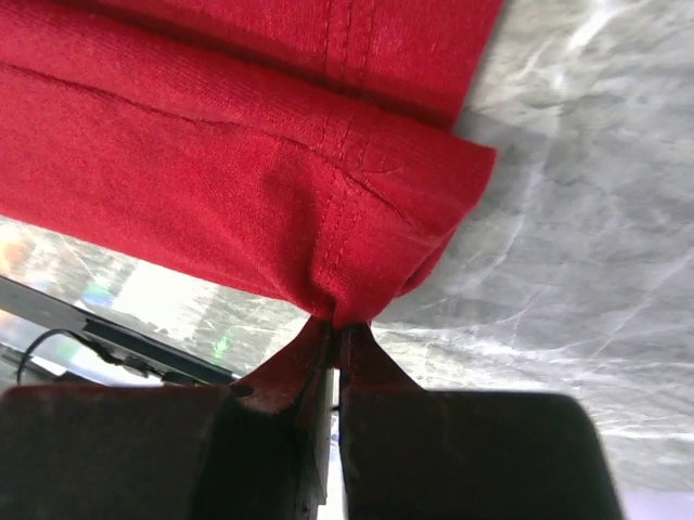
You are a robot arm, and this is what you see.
**Question:** Guess how far the point at (x=665, y=306) is from the lens.
**Answer:** Estimated at 9.6 centimetres.

**Question:** need distance the point at (x=179, y=394) to the point at (x=298, y=76)
**Answer:** roughly 6.3 centimetres

**Question:** Is the point at (x=403, y=95) less than 6 centimetres away from where the picture was taken? (yes/no)
**Answer:** No

**Question:** Can you tell if the point at (x=179, y=394) is more than 7 centimetres away from the camera? (yes/no)
**Answer:** No

**Question:** What's the depth of the point at (x=635, y=88) in this frame?
**Answer:** About 6.1 centimetres.

**Question:** please estimate depth for the point at (x=376, y=114)
**Answer:** Somewhere near 7.8 centimetres.

